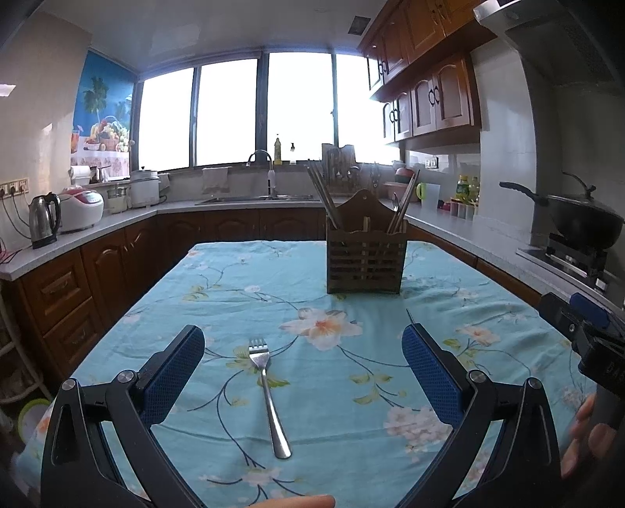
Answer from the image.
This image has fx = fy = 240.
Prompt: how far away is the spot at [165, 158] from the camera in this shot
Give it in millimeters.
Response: 1923 millimeters

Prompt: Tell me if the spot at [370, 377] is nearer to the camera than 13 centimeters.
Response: no

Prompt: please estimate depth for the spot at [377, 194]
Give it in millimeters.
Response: 1781 millimeters

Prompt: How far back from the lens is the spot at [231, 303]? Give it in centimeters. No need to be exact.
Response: 39 centimeters

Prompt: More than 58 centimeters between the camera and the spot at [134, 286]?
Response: yes

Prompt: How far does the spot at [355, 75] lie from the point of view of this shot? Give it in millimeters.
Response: 1782 millimeters

